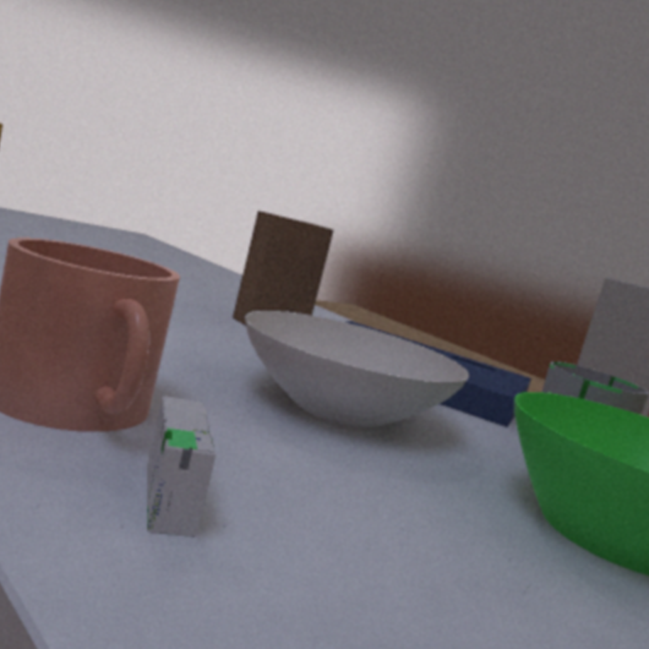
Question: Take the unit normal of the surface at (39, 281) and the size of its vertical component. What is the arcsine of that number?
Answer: 0 deg

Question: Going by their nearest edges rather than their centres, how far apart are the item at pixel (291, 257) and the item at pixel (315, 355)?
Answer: 16.9cm

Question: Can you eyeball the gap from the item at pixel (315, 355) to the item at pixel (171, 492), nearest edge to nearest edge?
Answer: 11.1cm

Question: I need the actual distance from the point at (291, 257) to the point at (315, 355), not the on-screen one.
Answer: 33.8cm

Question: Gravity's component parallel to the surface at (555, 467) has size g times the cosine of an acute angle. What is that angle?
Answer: 28 deg

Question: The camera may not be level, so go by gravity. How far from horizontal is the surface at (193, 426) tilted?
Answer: 0 deg

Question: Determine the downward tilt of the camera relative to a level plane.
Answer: 9 deg

